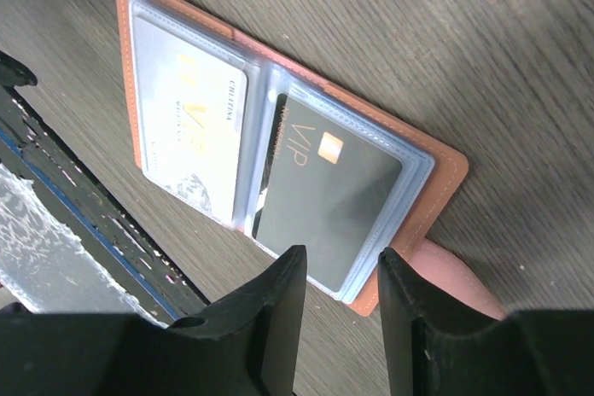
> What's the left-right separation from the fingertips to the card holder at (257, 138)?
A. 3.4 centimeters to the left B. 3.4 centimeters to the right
A
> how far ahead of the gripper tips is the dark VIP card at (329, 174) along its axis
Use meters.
0.021 meters
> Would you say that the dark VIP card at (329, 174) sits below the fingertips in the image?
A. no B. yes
A
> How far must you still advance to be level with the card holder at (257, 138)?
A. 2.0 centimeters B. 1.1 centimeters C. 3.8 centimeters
C
